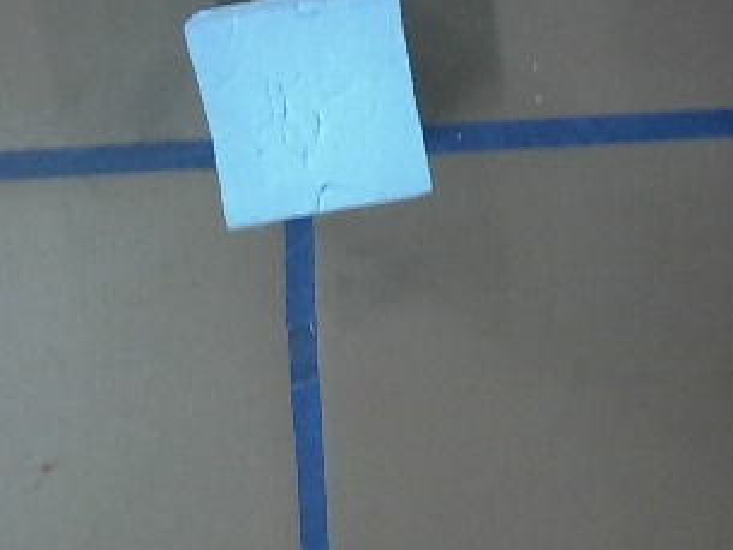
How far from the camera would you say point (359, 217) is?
1.240 ft

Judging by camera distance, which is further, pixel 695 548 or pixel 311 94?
pixel 695 548

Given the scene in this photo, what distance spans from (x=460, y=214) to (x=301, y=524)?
129 millimetres

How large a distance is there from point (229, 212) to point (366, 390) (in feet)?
0.36

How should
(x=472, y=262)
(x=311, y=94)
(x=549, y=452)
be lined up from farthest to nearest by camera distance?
(x=549, y=452)
(x=472, y=262)
(x=311, y=94)

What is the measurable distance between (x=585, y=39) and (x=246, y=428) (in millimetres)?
179

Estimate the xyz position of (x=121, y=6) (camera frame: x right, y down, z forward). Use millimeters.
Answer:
(-79, -87, 350)

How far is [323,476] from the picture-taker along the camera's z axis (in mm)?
407

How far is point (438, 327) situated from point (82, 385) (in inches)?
4.96

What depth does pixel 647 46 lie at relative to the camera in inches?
14.36

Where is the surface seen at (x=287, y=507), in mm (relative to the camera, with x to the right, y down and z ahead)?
(-29, 84, 410)

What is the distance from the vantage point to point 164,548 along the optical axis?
41.3 cm

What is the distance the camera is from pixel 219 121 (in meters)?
0.30

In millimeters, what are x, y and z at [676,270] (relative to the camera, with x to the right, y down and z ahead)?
(108, -2, 391)

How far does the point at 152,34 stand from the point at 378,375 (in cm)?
14.2

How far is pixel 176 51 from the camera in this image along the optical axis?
356 mm

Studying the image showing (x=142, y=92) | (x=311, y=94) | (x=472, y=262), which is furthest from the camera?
(x=472, y=262)

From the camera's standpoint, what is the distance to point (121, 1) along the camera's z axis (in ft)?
1.15

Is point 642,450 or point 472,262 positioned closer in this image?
point 472,262

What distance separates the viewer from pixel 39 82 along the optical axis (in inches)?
14.03

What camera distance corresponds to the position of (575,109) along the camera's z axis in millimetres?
370

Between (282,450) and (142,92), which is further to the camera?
(282,450)
